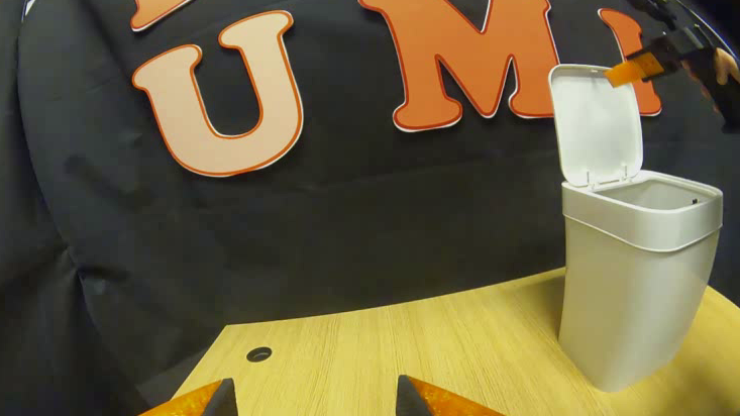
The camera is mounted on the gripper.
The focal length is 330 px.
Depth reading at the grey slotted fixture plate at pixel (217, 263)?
Not in this picture
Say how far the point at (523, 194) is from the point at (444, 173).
68 mm
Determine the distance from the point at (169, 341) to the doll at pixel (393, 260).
Not in the image
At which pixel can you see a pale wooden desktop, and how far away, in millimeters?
(333, 381), 203 mm
